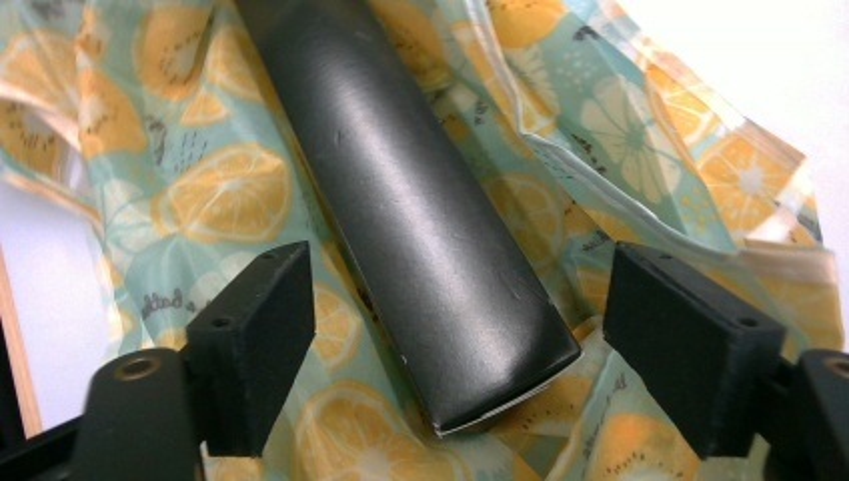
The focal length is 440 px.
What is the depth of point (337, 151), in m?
0.14
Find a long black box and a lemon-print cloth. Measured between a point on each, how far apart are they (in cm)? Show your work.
Long black box: pixel (421, 211), depth ≈ 13.7 cm
Lemon-print cloth: pixel (211, 189), depth ≈ 15.1 cm
Offset in the image plane ≈ 7.4 cm
Depth offset = 15.1 - 13.7 = 1.4 cm
Straight-line distance = sqrt(offset in the image plane^2 + depth offset^2) = sqrt(7.4^2 + 1.4^2) = 7.5 cm
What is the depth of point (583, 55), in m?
0.13
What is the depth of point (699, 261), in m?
0.09
